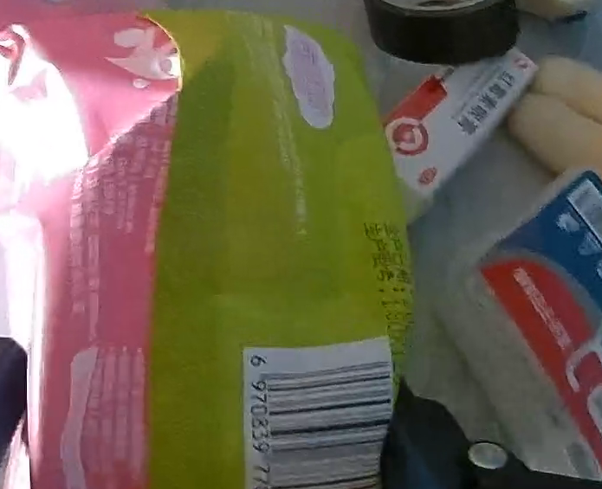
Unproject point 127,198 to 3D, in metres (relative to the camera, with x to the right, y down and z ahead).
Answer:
(-0.028, -0.007, 0.084)

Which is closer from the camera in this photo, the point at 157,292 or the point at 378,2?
the point at 157,292

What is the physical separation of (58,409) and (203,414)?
2.4cm

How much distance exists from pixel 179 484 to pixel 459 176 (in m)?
0.12

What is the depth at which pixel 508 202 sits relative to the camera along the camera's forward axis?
151 millimetres

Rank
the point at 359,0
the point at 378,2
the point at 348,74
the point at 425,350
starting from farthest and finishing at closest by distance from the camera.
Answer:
the point at 359,0, the point at 378,2, the point at 425,350, the point at 348,74

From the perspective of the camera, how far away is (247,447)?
0.08 m

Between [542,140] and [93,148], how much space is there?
0.419 ft

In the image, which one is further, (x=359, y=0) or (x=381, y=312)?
(x=359, y=0)

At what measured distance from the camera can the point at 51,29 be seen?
0.307 feet

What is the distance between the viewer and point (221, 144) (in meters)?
0.09

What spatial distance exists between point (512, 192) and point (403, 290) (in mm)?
73

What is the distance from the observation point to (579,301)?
11.3cm

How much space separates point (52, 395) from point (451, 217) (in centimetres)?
11.6

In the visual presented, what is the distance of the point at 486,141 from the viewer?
156mm

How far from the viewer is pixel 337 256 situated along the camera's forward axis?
9.6cm

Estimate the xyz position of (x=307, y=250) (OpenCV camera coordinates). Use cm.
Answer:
(0.1, 0.1, 9.4)

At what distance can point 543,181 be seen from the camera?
0.15 metres

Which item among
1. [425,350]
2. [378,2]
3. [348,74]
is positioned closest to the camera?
[348,74]

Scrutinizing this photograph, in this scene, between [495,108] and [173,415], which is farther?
[495,108]

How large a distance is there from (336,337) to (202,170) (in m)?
0.04

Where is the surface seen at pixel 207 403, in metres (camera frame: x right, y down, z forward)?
(-0.014, 0.026, 0.083)

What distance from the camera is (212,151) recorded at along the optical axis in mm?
90
